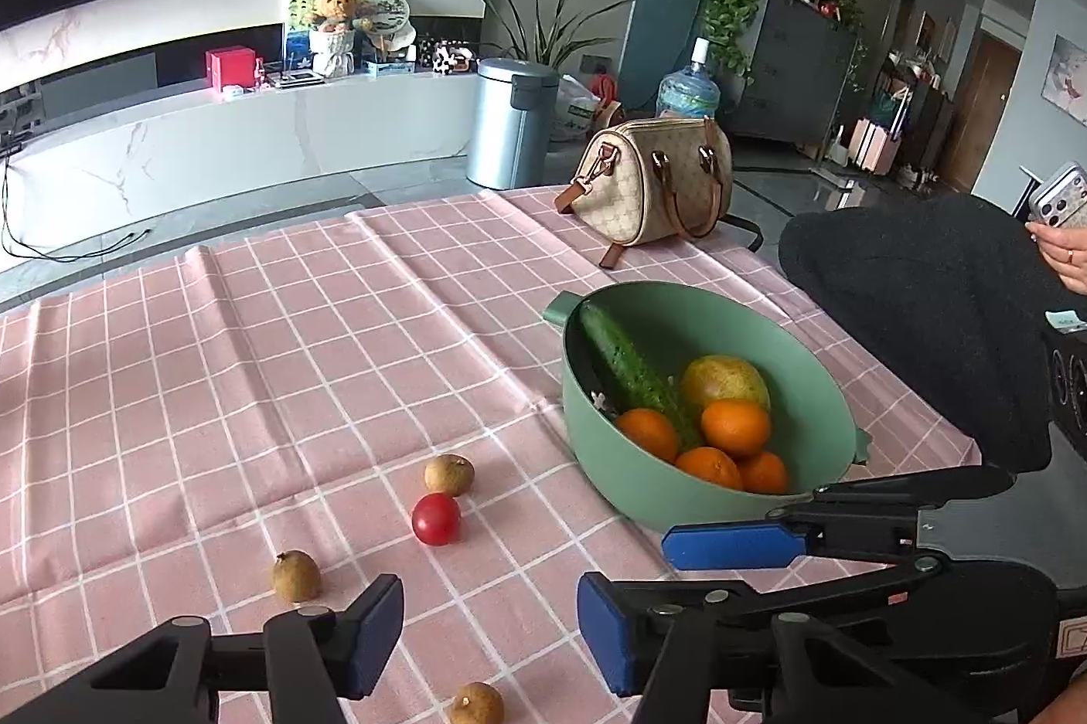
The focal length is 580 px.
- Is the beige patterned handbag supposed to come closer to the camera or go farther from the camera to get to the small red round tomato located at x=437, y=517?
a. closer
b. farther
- a
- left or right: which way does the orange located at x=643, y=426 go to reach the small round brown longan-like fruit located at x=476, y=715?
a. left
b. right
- a
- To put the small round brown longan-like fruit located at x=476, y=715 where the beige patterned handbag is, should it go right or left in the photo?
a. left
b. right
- b
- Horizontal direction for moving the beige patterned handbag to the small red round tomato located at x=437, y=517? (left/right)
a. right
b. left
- b
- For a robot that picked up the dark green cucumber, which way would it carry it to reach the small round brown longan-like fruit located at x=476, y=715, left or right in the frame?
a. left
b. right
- a
